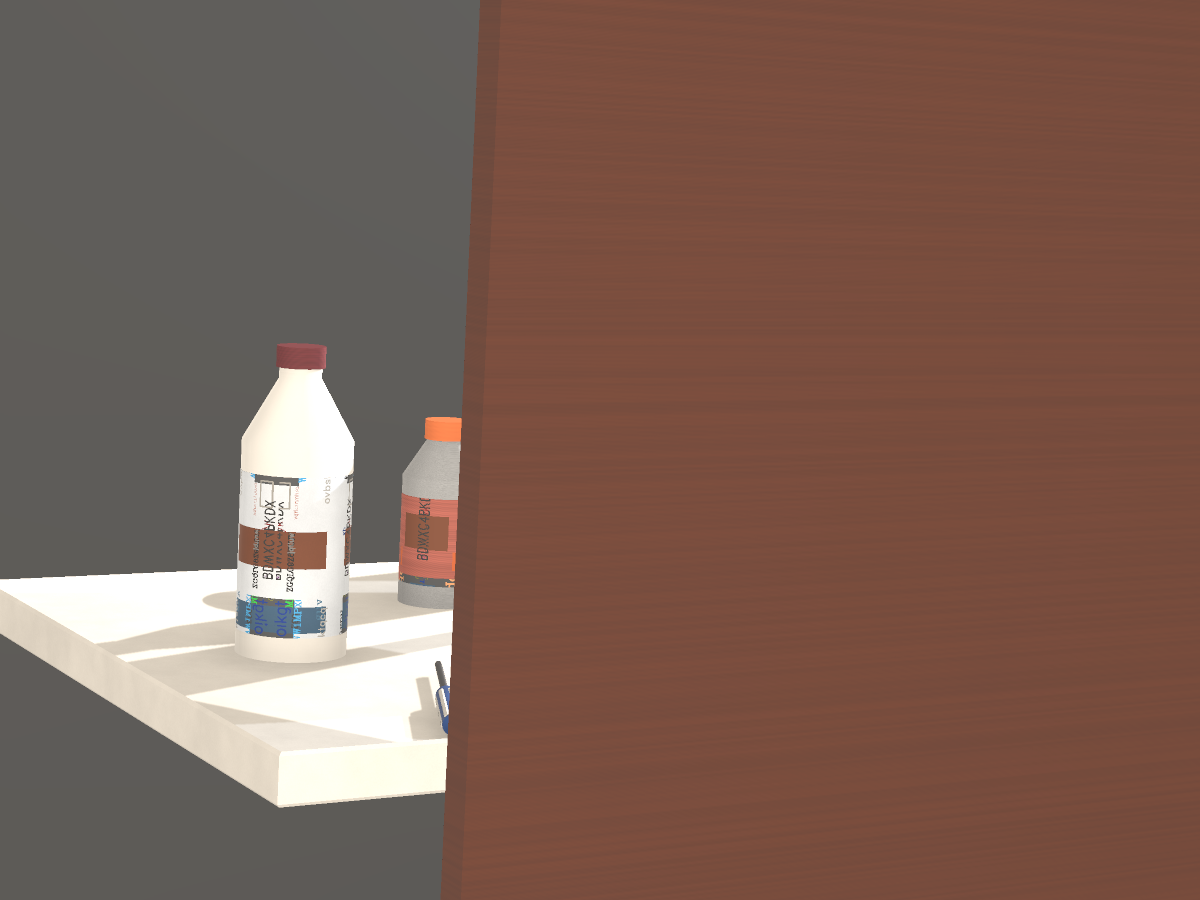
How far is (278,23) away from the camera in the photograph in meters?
2.240

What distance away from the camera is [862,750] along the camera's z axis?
133.1cm

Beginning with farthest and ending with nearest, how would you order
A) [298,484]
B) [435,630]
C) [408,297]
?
[408,297] > [435,630] > [298,484]

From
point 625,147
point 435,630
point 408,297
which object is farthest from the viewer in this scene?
point 408,297

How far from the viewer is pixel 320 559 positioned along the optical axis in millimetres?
1651

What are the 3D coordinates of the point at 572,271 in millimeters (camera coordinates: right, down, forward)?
(-12, -79, 1215)

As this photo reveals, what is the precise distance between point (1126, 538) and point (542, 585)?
13.34 inches

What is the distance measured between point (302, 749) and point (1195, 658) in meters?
0.470

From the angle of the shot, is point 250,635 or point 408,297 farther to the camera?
point 408,297

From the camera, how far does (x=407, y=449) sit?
7.716 ft

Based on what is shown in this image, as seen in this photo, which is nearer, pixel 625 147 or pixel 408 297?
pixel 625 147

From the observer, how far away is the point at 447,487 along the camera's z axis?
183.9 centimetres

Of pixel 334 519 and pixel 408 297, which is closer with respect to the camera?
pixel 334 519

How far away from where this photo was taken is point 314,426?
1.645m

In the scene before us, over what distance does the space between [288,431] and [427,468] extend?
0.711 ft

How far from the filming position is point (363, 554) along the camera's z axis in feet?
7.692

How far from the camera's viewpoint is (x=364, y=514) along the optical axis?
2.340 metres

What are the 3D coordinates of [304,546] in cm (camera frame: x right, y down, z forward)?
(-17.7, 5.8, 164.6)

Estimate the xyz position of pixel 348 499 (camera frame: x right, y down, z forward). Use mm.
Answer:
(-153, 30, 1666)

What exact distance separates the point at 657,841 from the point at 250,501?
46.7 centimetres

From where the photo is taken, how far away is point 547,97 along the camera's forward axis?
119.7cm

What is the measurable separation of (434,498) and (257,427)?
0.710 ft

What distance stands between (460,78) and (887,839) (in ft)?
3.726
